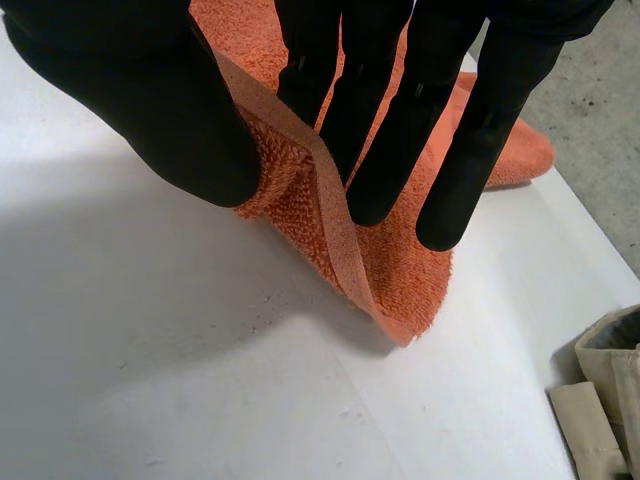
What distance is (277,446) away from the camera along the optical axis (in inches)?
4.68

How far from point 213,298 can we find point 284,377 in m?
0.04

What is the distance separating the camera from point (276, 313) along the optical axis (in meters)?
0.14

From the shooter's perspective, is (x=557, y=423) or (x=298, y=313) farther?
(x=557, y=423)

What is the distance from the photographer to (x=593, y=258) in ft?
1.39

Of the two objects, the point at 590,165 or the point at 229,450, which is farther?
the point at 590,165

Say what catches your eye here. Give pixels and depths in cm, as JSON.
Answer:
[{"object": "beige cloth", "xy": [600, 401], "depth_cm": 22.6}]

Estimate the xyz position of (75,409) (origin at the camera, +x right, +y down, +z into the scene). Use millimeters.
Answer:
(-59, 42, 96)

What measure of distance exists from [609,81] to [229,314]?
589 millimetres

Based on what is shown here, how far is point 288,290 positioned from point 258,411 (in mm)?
44

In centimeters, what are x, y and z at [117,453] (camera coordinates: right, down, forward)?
(-4.9, 5.3, 9.6)

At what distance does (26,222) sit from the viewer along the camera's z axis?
10.8cm

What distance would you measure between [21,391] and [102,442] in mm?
22

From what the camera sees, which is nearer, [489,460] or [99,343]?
[99,343]

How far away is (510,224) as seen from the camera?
0.32 metres

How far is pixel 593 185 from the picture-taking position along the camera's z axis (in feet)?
1.75

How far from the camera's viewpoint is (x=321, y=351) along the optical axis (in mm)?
145

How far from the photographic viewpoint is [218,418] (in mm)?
113
